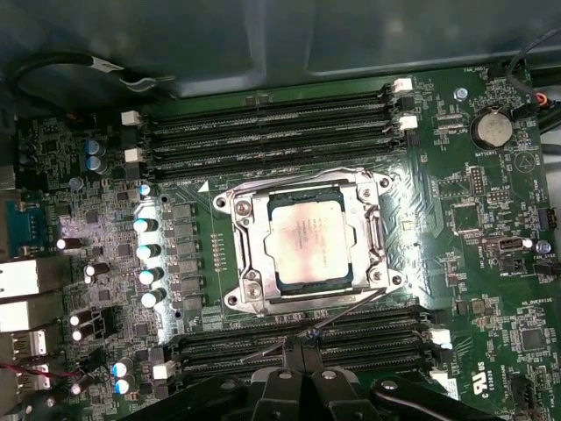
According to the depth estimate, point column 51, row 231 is 19.9 cm from the camera.
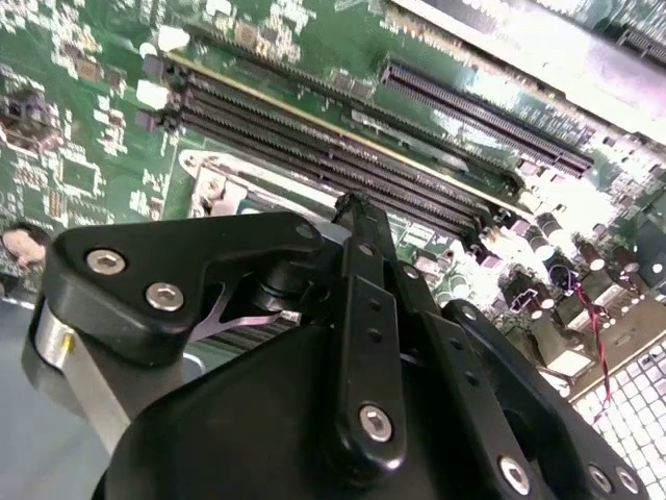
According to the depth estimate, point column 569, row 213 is 18.4 cm from the camera.
